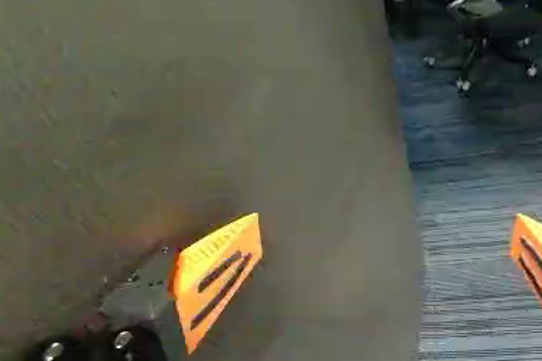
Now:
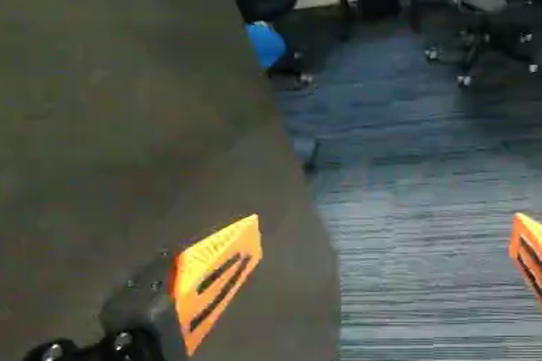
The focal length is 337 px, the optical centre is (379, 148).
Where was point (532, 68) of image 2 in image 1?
[531, 71]
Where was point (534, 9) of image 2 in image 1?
[531, 12]
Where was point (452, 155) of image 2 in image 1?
[454, 162]
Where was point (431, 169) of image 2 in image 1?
[433, 177]
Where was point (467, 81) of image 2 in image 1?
[467, 86]
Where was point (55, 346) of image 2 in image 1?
on the gripper
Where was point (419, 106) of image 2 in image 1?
[420, 113]
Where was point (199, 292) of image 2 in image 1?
on the gripper
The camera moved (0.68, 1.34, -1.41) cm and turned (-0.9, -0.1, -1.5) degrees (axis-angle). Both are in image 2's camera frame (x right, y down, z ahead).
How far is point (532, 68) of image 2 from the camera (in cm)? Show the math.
In image 1: (531, 71)
Lens distortion: small
With the camera's turn undone = (531, 71) rotated by (0.9, 0.1, 1.5) degrees = (534, 69)
Disparity in x = 534 - 532 = 2 px, too small to triangulate
Depth ~ 178.0 cm
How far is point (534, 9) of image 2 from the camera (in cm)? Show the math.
In image 1: (531, 12)
Lens distortion: small
With the camera's turn undone = (531, 12) rotated by (0.9, 0.1, 1.5) degrees = (536, 10)
Disparity in x = 536 - 534 = 2 px, too small to triangulate
Depth ~ 243.2 cm
